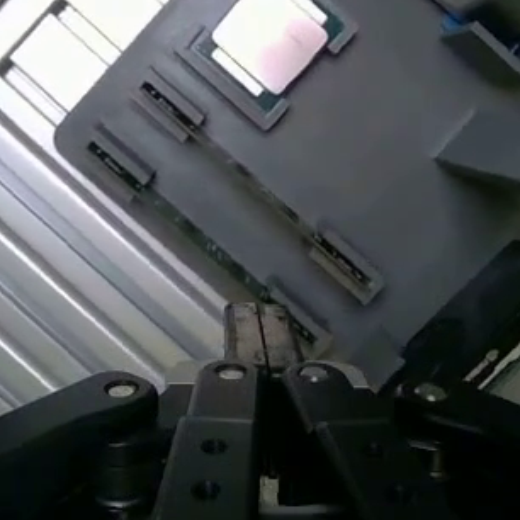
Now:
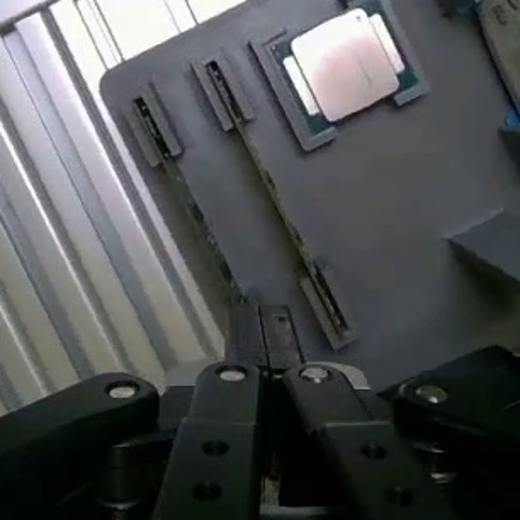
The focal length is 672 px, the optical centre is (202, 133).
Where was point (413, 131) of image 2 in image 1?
[361, 71]
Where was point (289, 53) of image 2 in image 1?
[214, 46]
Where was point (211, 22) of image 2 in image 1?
[133, 46]
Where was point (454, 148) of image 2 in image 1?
[405, 72]
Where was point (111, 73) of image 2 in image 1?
[60, 129]
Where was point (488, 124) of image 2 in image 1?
[428, 37]
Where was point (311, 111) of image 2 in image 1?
[256, 91]
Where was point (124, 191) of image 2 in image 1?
[117, 232]
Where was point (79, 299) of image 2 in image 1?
[115, 349]
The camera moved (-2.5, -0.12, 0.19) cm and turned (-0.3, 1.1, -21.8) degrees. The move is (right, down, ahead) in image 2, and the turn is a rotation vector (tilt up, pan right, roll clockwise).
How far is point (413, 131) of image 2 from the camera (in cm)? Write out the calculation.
Same point in image 1: (361, 71)
Lens distortion: small
Without the rotation = (361, 71) rotated by (0.3, -1.1, 21.8) degrees = (360, 129)
Disparity in x = 360 − 413 = -53 px
Pixels from centre = 360 − 202 = 158 px
Depth = (focal length × move right − pixels from centre × move ahead) / disparity = (672 × (-2.5) − 158 × 0.19) / (-53) = (-1680 − 30.02) / (-53) = -1710.02 / (-53) = 32.3 cm
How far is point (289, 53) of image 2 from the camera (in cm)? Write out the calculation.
Same point in image 1: (214, 46)
Lens distortion: small
Without the rotation = (214, 46) rotated by (0.3, -1.1, 21.8) degrees = (234, 51)
Disparity in x = 234 − 289 = -55 px
Pixels from centre = 234 − 202 = 32 px
Depth = (focal length × move right − pixels from centre × move ahead) / disparity = (672 × (-2.5) − 32 × 0.19) / (-55) = (-1680 − 6.08) / (-55) = -1686.08 / (-55) = 30.7 cm
